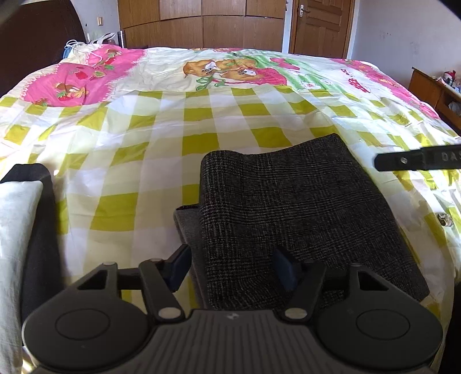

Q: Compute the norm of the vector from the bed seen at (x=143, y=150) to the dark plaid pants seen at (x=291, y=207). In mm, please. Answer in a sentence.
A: The straight-line distance between the bed seen at (x=143, y=150) and the dark plaid pants seen at (x=291, y=207) is 237 millimetres.
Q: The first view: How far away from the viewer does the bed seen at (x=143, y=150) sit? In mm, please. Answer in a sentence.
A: Along the camera's viewing axis, the bed seen at (x=143, y=150) is 306 millimetres out.
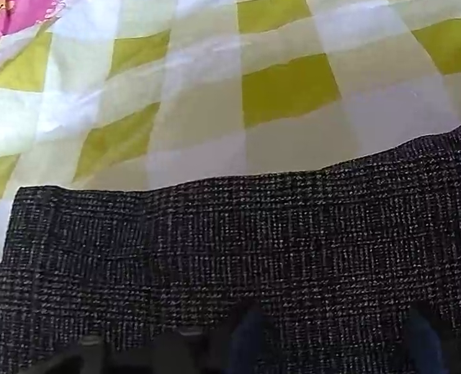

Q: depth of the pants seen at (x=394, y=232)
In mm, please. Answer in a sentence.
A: In camera coordinates, the pants seen at (x=394, y=232) have a depth of 161 millimetres.
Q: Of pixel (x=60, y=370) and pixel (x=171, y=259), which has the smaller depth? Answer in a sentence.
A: From the camera's viewpoint, the closer of pixel (x=60, y=370) and pixel (x=171, y=259) is pixel (x=60, y=370).
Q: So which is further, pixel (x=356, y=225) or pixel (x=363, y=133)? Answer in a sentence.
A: Comparing pixel (x=363, y=133) and pixel (x=356, y=225), the more distant object is pixel (x=363, y=133).
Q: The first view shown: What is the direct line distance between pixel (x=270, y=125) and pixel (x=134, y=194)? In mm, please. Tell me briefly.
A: The 3D distance between pixel (x=270, y=125) and pixel (x=134, y=194) comes to 254 millimetres.
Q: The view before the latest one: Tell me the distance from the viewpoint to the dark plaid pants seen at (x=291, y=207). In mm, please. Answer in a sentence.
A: The picture puts the dark plaid pants seen at (x=291, y=207) at a depth of 192 millimetres.
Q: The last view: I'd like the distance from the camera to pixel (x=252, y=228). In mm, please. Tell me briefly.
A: The range from the camera to pixel (x=252, y=228) is 171 millimetres.
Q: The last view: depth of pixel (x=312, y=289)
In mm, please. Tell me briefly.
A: Pixel (x=312, y=289) lies at roughly 158 millimetres from the camera.
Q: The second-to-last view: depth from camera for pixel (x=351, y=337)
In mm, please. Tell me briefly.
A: Pixel (x=351, y=337) sits 44 millimetres from the camera.
